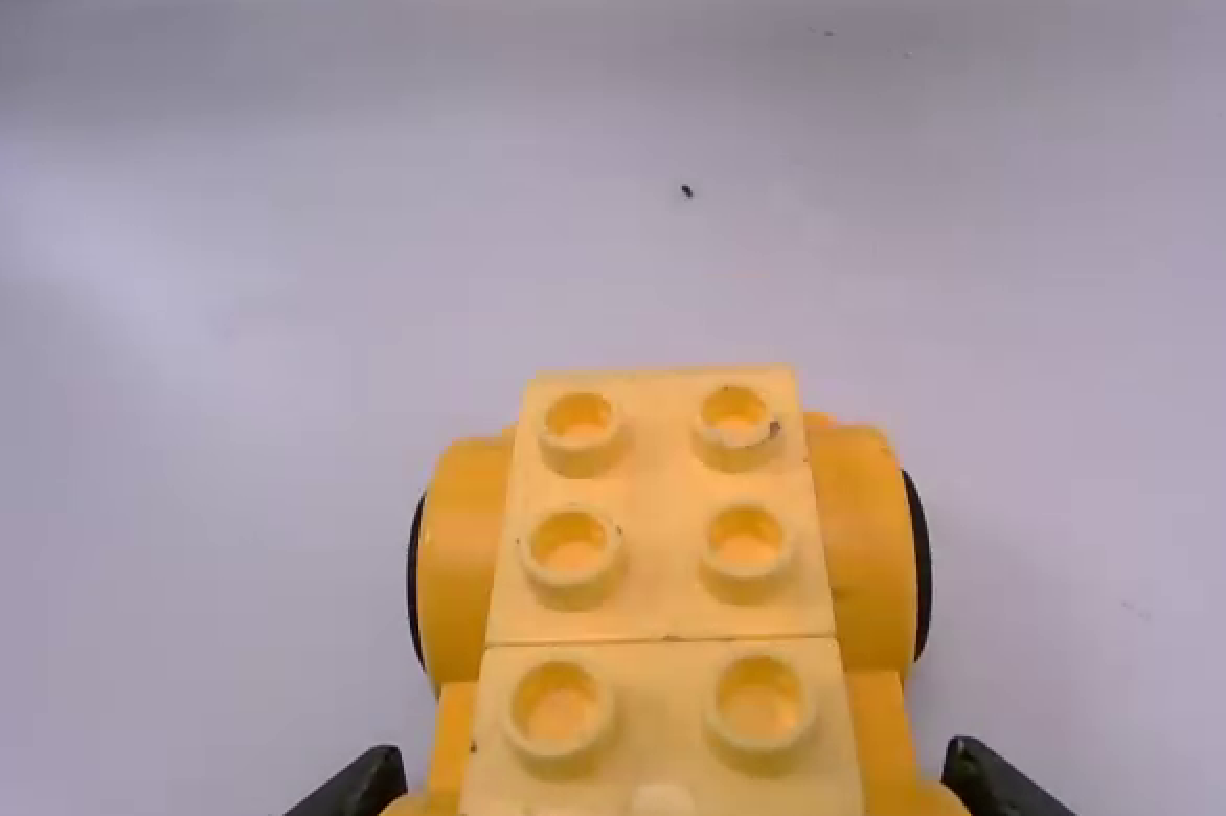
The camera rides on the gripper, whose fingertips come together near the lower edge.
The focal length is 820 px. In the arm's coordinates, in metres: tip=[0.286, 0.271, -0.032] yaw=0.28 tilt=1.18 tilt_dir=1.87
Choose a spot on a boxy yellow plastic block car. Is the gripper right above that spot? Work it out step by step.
Boxy yellow plastic block car: at (662, 699)
Spot straight below the gripper: (678, 789)
Offset right in the picture ≈ 0.001 m
Offset up in the picture ≈ -0.004 m
Picture right, in the arm's axes = (cos(yaw), sin(yaw)) = (cos(0.28), sin(0.28)) = (0.961, 0.276)
Picture up, in the arm's axes = (-sin(yaw), cos(yaw)) = (-0.276, 0.961)
Move = offset right * picture right + offset up * picture up = 0.001 * (0.961, 0.276) + (-0.004) * (-0.276, 0.961) = (0.002, -0.004) m
New position = tip + move = (0.286, 0.271) + (0.002, -0.004) = (0.288, 0.267) m
Distance to move = sqrt(0.002^2 + (-0.004)^2) = 0.004 m
Lined up (within 0.02 m)? 0.004 < 0.02, so yes
